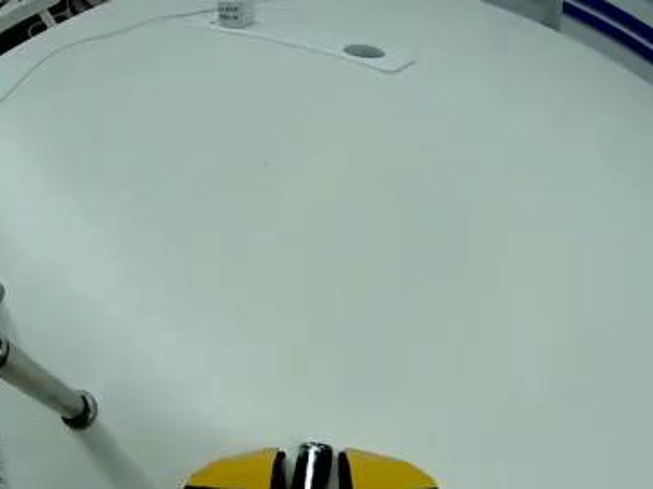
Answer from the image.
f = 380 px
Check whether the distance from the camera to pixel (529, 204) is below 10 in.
Yep

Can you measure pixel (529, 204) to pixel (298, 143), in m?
0.148 m

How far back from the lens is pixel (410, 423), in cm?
12.6 cm

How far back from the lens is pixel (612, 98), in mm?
389 mm

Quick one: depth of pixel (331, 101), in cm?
27.1 cm

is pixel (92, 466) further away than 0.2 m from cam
Nope

